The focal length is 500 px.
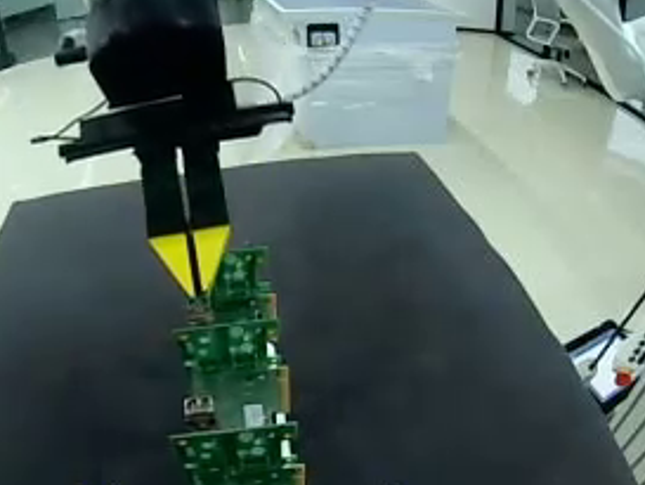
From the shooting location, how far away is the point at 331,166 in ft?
2.63

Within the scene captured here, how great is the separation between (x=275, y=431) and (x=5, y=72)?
6.16 meters

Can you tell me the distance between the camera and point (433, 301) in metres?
0.54

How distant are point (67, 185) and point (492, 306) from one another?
2.48m

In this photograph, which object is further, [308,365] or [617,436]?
[617,436]

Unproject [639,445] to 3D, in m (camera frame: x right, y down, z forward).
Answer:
(0.562, 0.319, 0.682)

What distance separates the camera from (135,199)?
71.2 centimetres

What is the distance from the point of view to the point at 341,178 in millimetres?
770

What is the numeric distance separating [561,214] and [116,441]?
2.43 m

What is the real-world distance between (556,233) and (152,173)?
2.27m

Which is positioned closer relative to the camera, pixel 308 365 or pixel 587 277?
pixel 308 365

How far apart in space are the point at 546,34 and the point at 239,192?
510.7cm

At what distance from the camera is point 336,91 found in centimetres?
246.9

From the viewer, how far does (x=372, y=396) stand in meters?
0.43

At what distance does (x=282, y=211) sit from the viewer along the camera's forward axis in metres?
0.69

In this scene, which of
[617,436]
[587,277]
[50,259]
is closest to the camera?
[50,259]

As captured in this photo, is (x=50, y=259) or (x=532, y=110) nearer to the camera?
(x=50, y=259)

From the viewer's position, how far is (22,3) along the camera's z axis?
455.6 cm

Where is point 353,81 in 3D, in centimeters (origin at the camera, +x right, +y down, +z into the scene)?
(16.9, -82.6, 246.3)

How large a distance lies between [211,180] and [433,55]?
2.52 metres

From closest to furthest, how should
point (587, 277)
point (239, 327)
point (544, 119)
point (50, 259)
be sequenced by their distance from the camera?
point (239, 327), point (50, 259), point (587, 277), point (544, 119)

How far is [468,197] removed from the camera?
7.854 feet

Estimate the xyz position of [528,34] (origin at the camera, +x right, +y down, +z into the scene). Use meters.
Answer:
(2.181, -2.230, 4.608)
